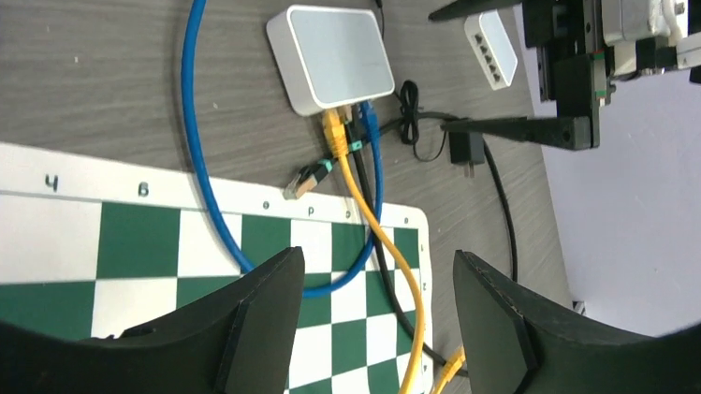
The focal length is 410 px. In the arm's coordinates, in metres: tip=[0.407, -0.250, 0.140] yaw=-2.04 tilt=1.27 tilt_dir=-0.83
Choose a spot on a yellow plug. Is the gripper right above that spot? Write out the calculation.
Yellow plug: at (333, 126)
Spot straight below the gripper: (210, 273)
Offset right in the picture ≈ 0.070 m
Offset up in the picture ≈ 0.108 m
Picture right, in the arm's axes = (cos(yaw), sin(yaw)) = (cos(-2.04), sin(-2.04)) = (-0.452, -0.892)
Picture up, in the arm's axes = (-sin(yaw), cos(yaw)) = (0.892, -0.452)
Move = offset right * picture right + offset up * picture up = 0.070 * (-0.452, -0.892) + 0.108 * (0.892, -0.452) = (0.065, -0.111) m
Target = tip + move = (0.407, -0.250) + (0.065, -0.111) = (0.472, -0.361) m
Distance to move = sqrt(0.065^2 + (-0.111)^2) = 0.129 m
Lined up (within 0.02 m)? 0.129 >= 0.02, so no
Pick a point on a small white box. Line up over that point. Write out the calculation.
Small white box: at (325, 38)
Spot straight below the gripper: (210, 273)
Offset right in the picture ≈ 0.050 m
Offset up in the picture ≈ 0.167 m
Picture right, in the arm's axes = (cos(yaw), sin(yaw)) = (cos(-2.04), sin(-2.04)) = (-0.452, -0.892)
Picture up, in the arm's axes = (-sin(yaw), cos(yaw)) = (0.892, -0.452)
Move = offset right * picture right + offset up * picture up = 0.050 * (-0.452, -0.892) + 0.167 * (0.892, -0.452) = (0.126, -0.120) m
Target = tip + move = (0.407, -0.250) + (0.126, -0.120) = (0.533, -0.370) m
Distance to move = sqrt(0.126^2 + (-0.120)^2) = 0.174 m
Lined up before the move (within 0.02 m)? 0.174 >= 0.02, so no
